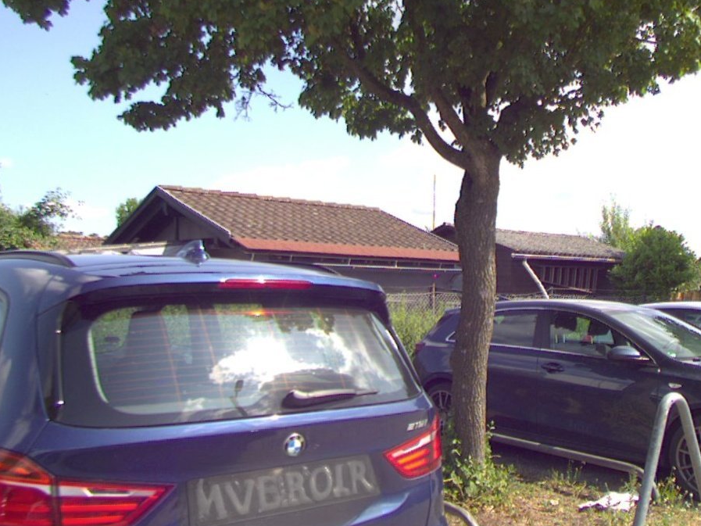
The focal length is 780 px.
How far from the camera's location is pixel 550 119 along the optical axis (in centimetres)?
524

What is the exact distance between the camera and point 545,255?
16.7m

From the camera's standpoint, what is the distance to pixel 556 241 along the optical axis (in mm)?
18625

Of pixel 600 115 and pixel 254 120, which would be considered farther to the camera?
pixel 254 120

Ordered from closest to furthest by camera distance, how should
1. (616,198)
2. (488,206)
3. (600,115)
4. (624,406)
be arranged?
(600,115), (488,206), (624,406), (616,198)

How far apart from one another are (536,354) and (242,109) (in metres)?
3.24

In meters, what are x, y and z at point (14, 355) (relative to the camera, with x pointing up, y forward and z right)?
(-0.41, 3.60, -1.52)

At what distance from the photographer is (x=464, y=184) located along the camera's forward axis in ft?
18.3

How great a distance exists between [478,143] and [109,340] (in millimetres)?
3704

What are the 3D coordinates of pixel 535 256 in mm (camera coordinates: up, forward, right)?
(117, 16495, 4005)

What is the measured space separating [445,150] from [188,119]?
6.43ft

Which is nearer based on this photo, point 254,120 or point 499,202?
point 499,202

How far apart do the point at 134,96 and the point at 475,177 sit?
259 cm

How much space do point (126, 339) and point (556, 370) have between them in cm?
495

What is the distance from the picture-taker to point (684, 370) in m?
5.87

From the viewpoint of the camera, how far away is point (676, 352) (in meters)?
6.06

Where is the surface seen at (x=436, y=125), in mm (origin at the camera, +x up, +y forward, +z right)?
(946, 5574, 625)

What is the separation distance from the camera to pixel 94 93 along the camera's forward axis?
535cm

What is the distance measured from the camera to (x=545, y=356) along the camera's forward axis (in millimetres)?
6741

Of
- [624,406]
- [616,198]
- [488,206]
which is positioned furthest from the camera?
[616,198]

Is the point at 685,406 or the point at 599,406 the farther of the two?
the point at 599,406

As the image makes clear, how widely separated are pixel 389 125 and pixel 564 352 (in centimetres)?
247

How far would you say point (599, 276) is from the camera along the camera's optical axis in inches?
726
